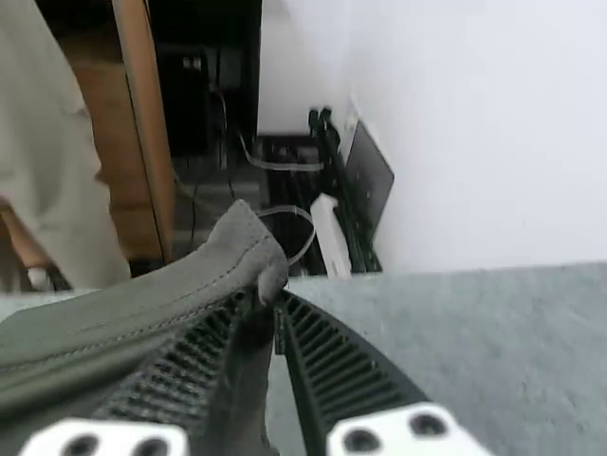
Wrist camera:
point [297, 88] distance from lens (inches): 45.0
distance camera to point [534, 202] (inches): 21.0
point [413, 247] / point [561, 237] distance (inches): 13.0
